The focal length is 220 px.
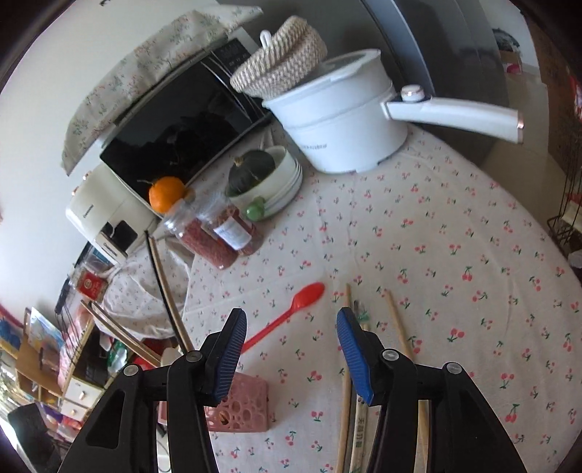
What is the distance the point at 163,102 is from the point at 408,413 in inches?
23.90

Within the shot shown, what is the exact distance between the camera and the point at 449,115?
187mm

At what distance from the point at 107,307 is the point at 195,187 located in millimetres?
507

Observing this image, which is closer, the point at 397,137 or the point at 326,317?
the point at 326,317

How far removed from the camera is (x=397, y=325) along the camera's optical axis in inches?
7.75

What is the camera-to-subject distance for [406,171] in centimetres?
30.4

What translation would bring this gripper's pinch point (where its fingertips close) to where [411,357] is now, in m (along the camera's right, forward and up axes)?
(0.110, 0.042, -0.057)

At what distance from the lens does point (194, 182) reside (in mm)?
532

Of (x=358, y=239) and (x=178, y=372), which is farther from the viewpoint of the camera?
(x=358, y=239)

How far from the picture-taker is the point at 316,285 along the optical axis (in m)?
0.281

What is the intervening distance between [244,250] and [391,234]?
0.803 feet

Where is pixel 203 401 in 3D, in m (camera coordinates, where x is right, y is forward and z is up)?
(-0.031, 0.062, -0.051)

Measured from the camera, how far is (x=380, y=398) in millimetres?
63

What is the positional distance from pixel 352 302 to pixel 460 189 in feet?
0.709

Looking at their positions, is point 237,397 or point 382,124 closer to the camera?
point 237,397

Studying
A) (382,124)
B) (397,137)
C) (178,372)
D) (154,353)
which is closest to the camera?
(178,372)

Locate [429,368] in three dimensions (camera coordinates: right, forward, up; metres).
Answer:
(0.055, 0.069, -0.045)

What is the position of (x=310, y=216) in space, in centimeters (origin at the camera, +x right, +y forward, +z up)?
(2.9, 36.6, 6.5)

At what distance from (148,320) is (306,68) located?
788mm

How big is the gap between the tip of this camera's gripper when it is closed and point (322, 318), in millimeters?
132

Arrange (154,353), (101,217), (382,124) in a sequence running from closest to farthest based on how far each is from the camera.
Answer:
(154,353), (382,124), (101,217)

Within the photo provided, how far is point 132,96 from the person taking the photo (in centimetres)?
30.3

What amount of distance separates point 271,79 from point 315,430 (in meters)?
0.433

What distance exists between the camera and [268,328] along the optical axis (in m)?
0.284

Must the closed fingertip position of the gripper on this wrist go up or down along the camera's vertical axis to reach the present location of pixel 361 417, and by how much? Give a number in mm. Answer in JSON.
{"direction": "down", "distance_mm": 111}

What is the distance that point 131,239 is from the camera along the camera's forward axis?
1.757ft

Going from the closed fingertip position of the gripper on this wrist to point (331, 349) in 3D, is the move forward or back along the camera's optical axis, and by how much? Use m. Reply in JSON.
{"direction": "forward", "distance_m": 0.095}
